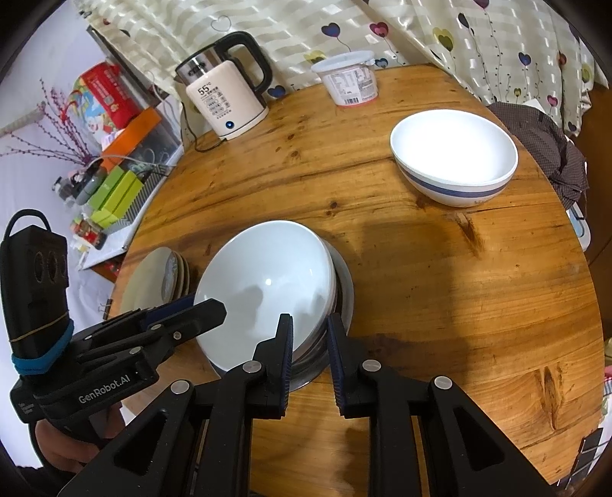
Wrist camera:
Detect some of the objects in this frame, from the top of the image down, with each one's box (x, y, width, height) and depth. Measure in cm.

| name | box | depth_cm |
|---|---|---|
| white electric kettle | [176, 31, 96, 109] | 37.3 |
| white plastic tub | [312, 50, 66, 57] | 29.7 |
| orange box | [101, 107, 60, 65] | 55.1 |
| green box | [101, 171, 41, 42] | 52.3 |
| green box | [113, 179, 30, 41] | 53.9 |
| stacked beige plate | [120, 247, 70, 66] | 27.7 |

